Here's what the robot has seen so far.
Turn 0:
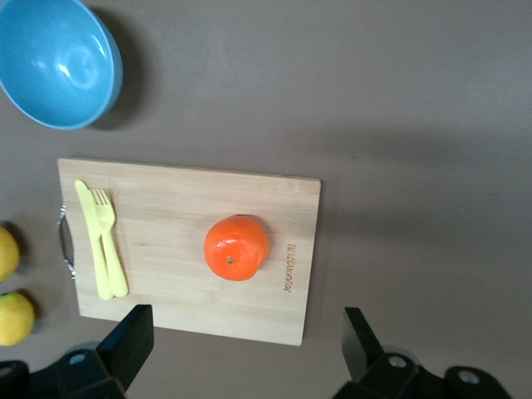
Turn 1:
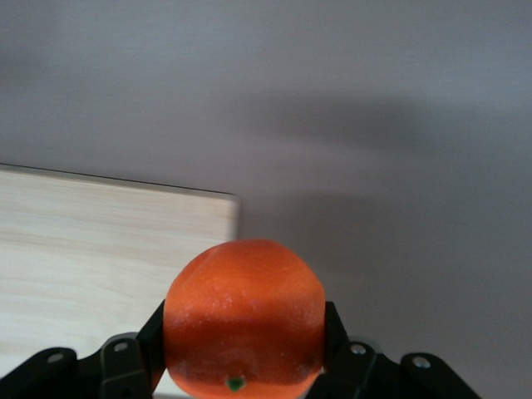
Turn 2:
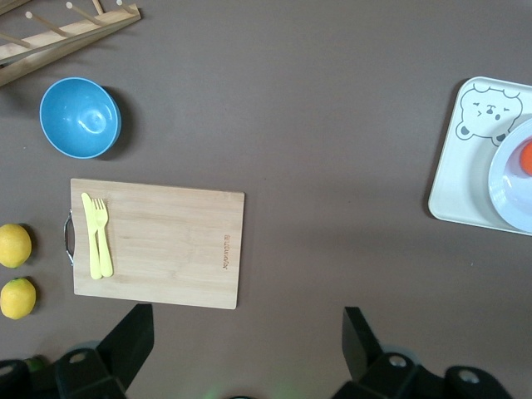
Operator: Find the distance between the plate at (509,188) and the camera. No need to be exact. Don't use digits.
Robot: Sixty-one centimetres.
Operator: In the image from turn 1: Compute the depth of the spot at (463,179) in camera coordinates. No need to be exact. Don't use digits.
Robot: Twenty-seven centimetres.
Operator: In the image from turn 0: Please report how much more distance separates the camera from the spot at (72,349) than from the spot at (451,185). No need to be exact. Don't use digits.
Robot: Fourteen centimetres.
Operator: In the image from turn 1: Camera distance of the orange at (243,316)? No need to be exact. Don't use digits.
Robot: Twelve centimetres.
